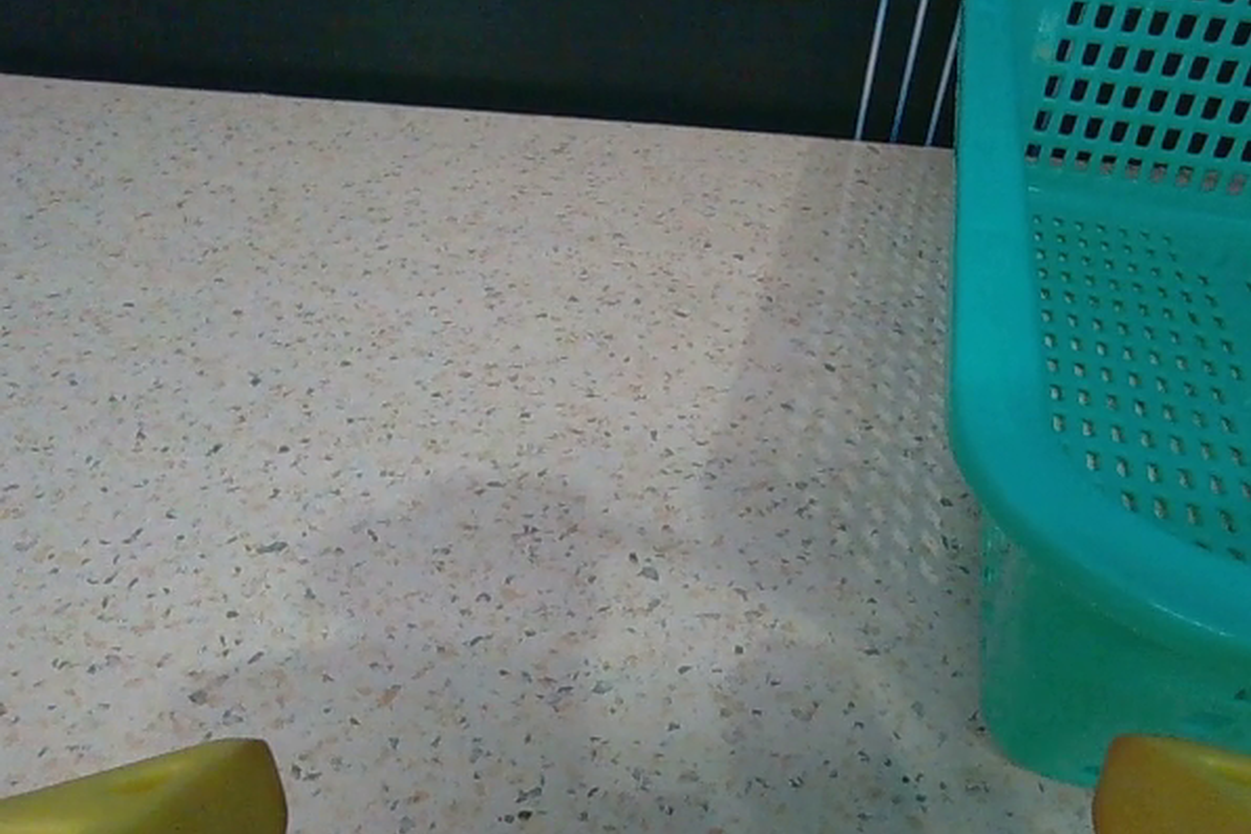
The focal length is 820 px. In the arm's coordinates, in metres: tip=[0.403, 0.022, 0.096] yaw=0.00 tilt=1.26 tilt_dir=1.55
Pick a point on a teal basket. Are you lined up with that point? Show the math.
Teal basket: pixel (1155, 492)
Going straight down, the gripper lands: below the image
Error right in the image ≈ 0.146 m
Error up in the image ≈ 0.130 m
Image right, in the arm's axes = (cos(yaw), sin(yaw)) = (cos(0.00), sin(0.00)) = (1.000, 0.000)
Image up, in the arm's axes = (-sin(yaw), cos(yaw)) = (0.000, 1.000)
Move = error right × image right + error up × image up = 0.146 × (1.000, 0.000) + 0.130 × (0.000, 1.000) = (0.146, 0.130) m
New position = tip + move = (0.403, 0.022) + (0.146, 0.130) = (0.549, 0.152) m
Length of the move = √(0.146² + 0.130²) = 0.195 m
Lined up (within 0.02 m)? 0.195 ≥ 0.02, so no
